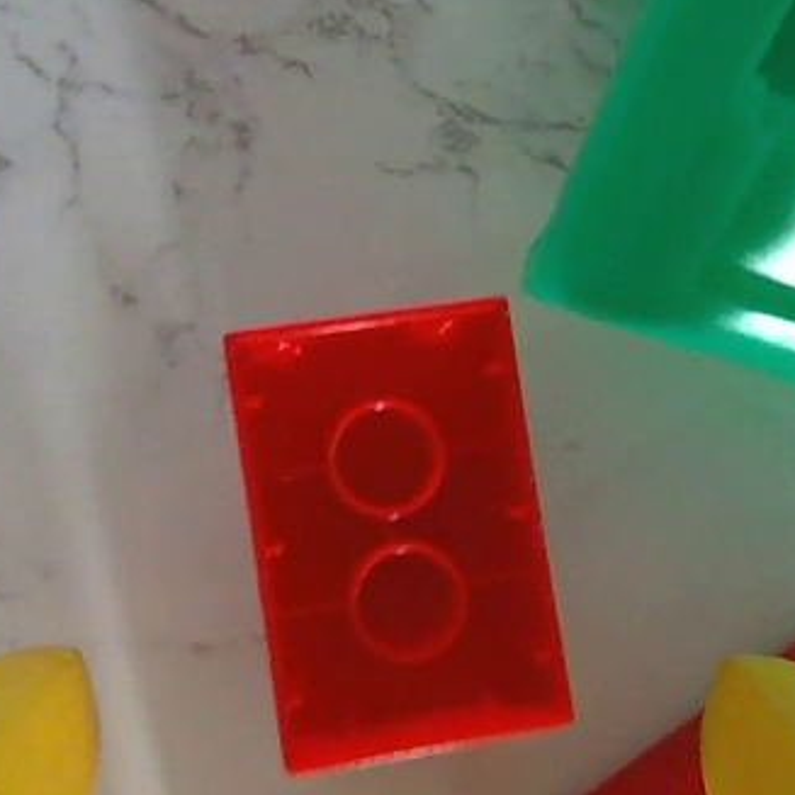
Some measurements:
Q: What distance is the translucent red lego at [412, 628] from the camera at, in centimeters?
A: Roughly 10.3 centimeters
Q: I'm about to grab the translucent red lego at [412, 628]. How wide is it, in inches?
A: Roughly 1.2 inches
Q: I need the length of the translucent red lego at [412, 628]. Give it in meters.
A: Roughly 0.048 meters
